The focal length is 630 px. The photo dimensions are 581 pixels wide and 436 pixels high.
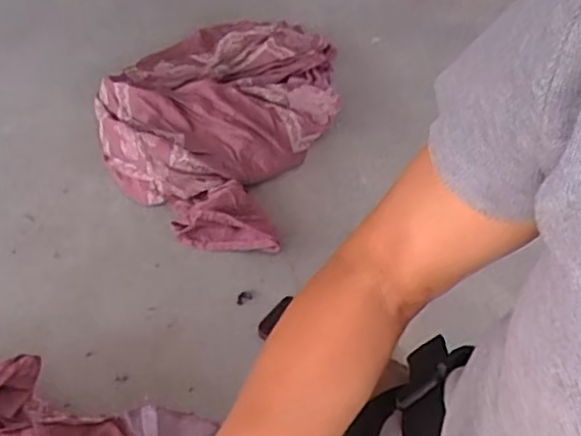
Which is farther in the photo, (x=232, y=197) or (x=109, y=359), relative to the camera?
(x=232, y=197)

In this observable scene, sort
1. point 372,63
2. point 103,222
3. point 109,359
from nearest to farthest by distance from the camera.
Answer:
point 109,359, point 103,222, point 372,63

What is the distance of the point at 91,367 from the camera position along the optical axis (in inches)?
31.04

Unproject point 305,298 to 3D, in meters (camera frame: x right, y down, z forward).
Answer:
(0.009, 0.049, 0.387)

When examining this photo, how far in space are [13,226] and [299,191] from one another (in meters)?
0.458

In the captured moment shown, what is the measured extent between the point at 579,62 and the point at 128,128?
0.883m

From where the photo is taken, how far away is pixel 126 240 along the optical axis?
96.9 cm

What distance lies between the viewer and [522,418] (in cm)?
25.2

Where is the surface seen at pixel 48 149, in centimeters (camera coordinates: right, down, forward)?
(-41.1, -11.6, 104.6)

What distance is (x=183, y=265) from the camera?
0.935 metres

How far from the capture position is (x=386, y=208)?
1.243ft

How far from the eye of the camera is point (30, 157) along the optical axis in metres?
1.030

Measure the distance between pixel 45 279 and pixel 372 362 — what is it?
26.04 inches

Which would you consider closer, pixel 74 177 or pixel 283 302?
pixel 283 302

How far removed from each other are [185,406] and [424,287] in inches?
19.27

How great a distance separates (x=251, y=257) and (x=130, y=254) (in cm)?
18.5

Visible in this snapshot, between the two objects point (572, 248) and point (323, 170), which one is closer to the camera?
point (572, 248)

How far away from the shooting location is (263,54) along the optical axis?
121.9 cm

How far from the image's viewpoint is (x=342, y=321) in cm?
36.8

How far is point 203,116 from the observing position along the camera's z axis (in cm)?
106.1

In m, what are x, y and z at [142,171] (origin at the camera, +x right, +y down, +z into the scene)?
(-0.239, -0.076, 1.004)

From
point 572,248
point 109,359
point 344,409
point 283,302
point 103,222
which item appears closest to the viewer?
point 572,248

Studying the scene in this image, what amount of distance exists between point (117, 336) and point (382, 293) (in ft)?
1.794
